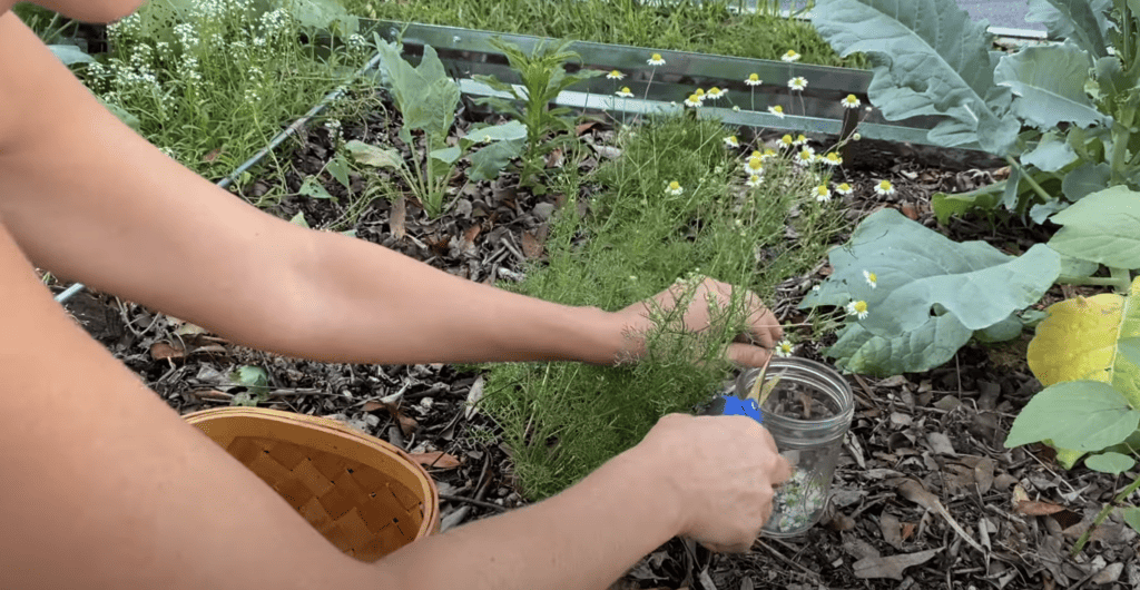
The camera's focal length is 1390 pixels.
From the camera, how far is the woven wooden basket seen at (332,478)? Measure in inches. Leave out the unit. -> 40.1
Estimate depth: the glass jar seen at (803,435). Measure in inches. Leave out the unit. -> 37.0
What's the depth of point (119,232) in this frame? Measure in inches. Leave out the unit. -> 32.7
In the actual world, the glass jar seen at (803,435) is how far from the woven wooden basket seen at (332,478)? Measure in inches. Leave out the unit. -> 13.5
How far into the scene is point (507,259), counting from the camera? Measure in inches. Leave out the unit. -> 52.1
